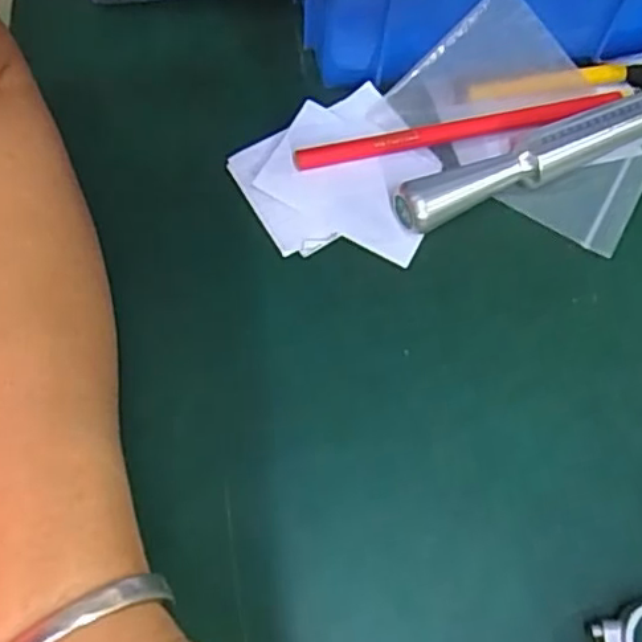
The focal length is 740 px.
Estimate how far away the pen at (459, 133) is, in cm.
33.0
